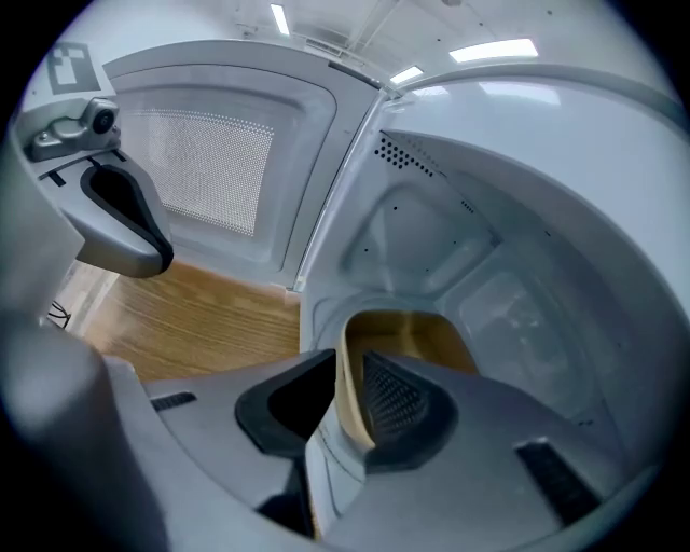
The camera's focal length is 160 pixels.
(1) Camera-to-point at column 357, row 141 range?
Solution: ~10.2 centimeters
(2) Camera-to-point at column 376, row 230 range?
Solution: ~17.9 centimeters
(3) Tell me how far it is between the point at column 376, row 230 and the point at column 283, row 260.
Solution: ~11.3 centimeters
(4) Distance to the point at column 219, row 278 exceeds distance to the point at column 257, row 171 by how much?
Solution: ~6.7 centimeters
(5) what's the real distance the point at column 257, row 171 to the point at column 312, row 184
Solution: ~5.3 centimeters
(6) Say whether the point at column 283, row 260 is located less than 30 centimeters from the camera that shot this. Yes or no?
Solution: yes
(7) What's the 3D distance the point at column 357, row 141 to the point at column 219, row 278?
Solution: ~22.8 centimeters
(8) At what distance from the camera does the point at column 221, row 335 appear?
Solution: ~14.9 centimeters
